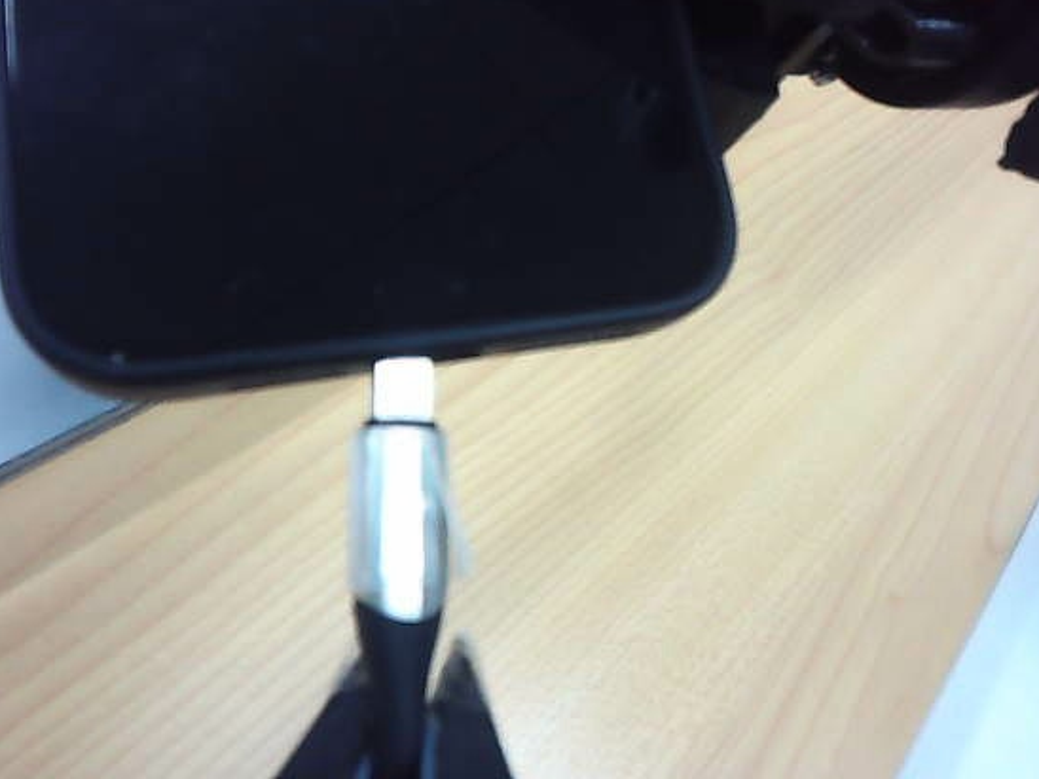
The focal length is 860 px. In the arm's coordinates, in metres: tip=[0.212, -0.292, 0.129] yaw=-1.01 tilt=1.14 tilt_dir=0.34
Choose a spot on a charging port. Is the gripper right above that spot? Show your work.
Charging port: pixel (406, 347)
Spot straight below the gripper: (228, 766)
Gap right in the picture ~ -0.011 m (measured parallel to the ground, though from here the point appears right of the landing spot)
Gap up in the picture ~ 0.025 m
Picture right, in the arm's axes = (cos(yaw), sin(yaw)) = (cos(-1.01), sin(-1.01)) = (0.532, -0.847)
Picture up, in the arm's axes = (-sin(yaw), cos(yaw)) = (0.847, 0.532)
Move = gap right * picture right + gap up * picture up = -0.011 * (0.532, -0.847) + 0.025 * (0.847, 0.532) = (0.015, 0.023) m
Goal = tip + move = (0.212, -0.292) + (0.015, 0.023) = (0.227, -0.269) m
Length of the move = sqrt(0.015**2 + 0.023**2) = 0.027 m
Lined up (within 0.02 m)? 0.027 >= 0.02, so no
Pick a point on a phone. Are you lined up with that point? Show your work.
Phone: pixel (349, 105)
Spot straight below the gripper: (228, 766)
Gap right in the picture ~ -0.022 m (measured parallel to the ground, though from here the point appears right of the landing spot)
Gap up in the picture ~ 0.049 m
Picture right, in the arm's axes = (cos(yaw), sin(yaw)) = (cos(-1.01), sin(-1.01)) = (0.532, -0.847)
Picture up, in the arm's axes = (-sin(yaw), cos(yaw)) = (0.847, 0.532)
Move = gap right * picture right + gap up * picture up = -0.022 * (0.532, -0.847) + 0.049 * (0.847, 0.532) = (0.030, 0.045) m
Goal = tip + move = (0.212, -0.292) + (0.030, 0.045) = (0.242, -0.247) m
Length of the move = sqrt(0.030**2 + 0.045**2) = 0.054 m
Lined up (within 0.02 m)? 0.054 >= 0.02, so no
